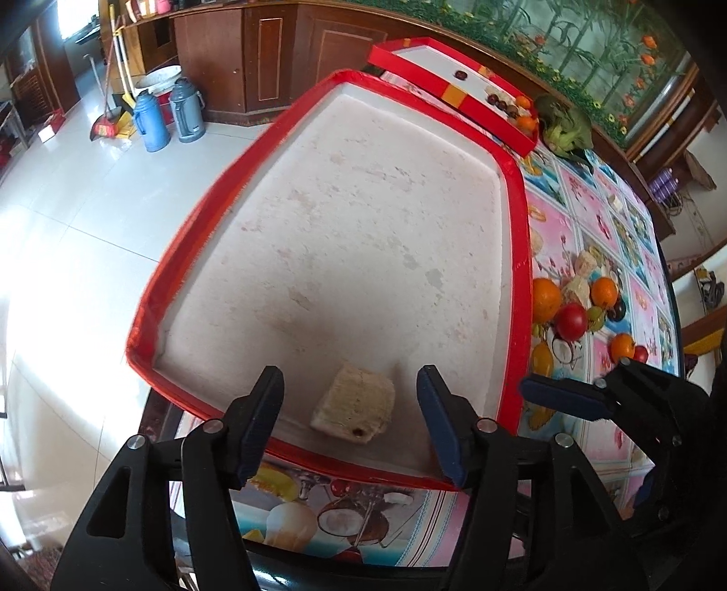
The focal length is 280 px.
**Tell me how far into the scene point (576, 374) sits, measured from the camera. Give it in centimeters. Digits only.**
18.2

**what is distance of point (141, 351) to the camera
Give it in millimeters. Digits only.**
98

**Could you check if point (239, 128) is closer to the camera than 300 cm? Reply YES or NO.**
YES

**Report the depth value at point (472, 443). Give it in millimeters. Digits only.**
69

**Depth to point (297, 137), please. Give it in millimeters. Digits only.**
192

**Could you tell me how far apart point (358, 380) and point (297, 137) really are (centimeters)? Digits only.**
18.4

